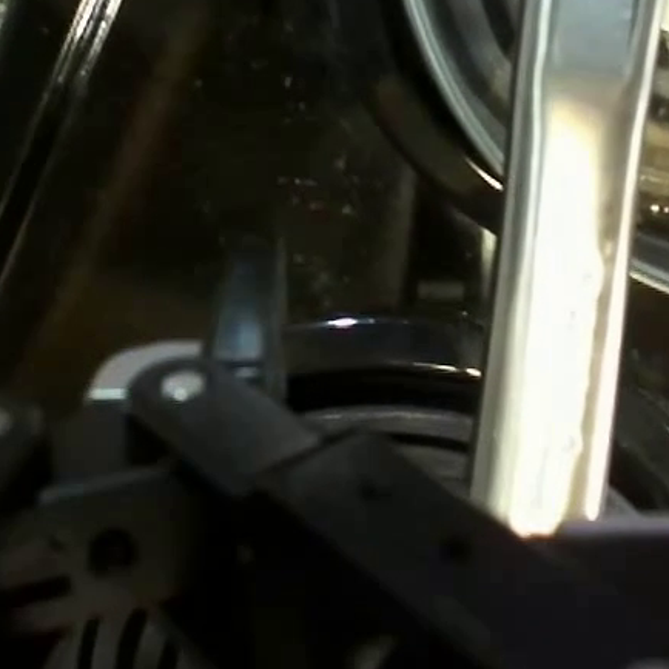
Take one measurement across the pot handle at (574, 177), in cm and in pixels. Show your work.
Real size ≈ 2.0 cm
Endpoints: (509, 170), (637, 185)
Size in pixels = sqrt((637 - 509)^2 + (185 - 170)^2) = 129 px
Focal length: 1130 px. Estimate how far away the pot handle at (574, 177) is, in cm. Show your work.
Distance from the camera = focal length * real size / size in pixels = 1130 * 2.0 / 129 = 17.5 cm
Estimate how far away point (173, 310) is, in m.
0.306
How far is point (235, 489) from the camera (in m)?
0.096
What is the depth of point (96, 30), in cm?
28.0
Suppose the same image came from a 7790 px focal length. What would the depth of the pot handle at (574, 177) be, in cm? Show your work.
Distance from the camera = focal length * real size / size in pixels = 7790 * 2.0 / 129 = 120.8 cm
